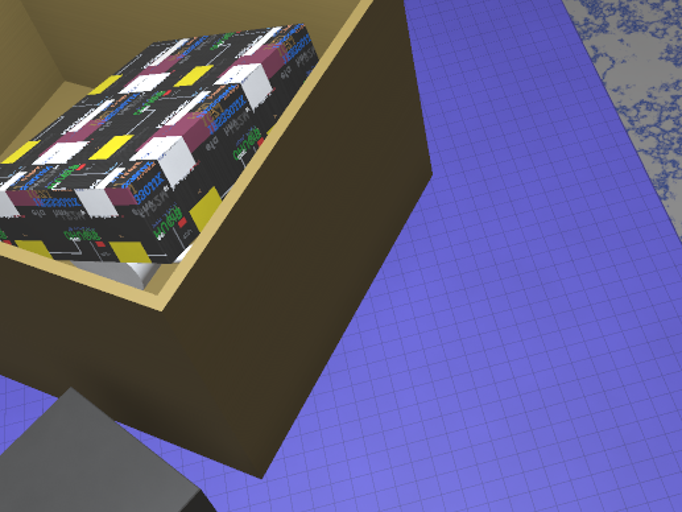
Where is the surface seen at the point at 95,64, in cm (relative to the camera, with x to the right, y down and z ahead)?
(-22.7, -17.8, 97.0)

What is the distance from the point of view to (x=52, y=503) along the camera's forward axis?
657 mm

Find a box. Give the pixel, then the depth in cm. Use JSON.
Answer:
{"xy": [148, 149], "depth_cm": 65.6}

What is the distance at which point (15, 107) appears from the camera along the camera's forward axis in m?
0.97

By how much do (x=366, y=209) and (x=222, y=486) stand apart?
22.6 centimetres

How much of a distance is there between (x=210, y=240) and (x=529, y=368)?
0.28 meters

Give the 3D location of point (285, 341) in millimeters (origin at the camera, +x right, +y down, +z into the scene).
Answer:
(-38, 58, 703)

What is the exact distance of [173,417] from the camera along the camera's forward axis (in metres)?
0.71

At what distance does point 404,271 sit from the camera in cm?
81.6

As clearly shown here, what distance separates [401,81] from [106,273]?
11.15 inches

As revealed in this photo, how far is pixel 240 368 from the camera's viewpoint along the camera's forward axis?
2.152ft

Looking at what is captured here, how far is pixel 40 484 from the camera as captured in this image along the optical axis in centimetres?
66.6

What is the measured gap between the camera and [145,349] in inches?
24.34

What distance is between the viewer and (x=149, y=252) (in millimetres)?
652
